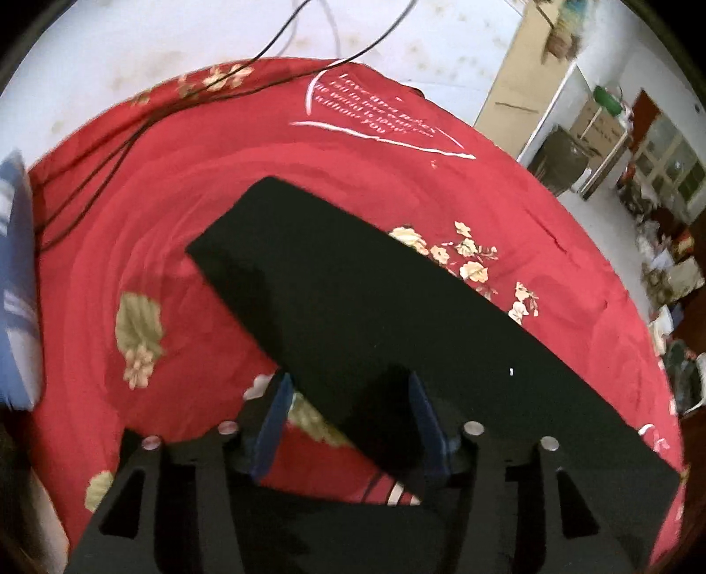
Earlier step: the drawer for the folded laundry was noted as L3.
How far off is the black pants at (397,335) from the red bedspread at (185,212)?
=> approx. 17.1 cm
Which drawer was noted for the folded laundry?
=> Drawer L3
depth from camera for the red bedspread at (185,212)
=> approx. 16.6 cm
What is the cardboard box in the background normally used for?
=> Storing or carrying things
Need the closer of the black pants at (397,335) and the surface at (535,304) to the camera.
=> the black pants at (397,335)
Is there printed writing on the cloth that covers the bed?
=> Yes, there is.
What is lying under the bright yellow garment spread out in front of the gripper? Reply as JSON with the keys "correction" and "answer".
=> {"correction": "The garment is black, not bright yellow.", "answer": "A red cloth with a floral pattern"}
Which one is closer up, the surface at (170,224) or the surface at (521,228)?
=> the surface at (170,224)
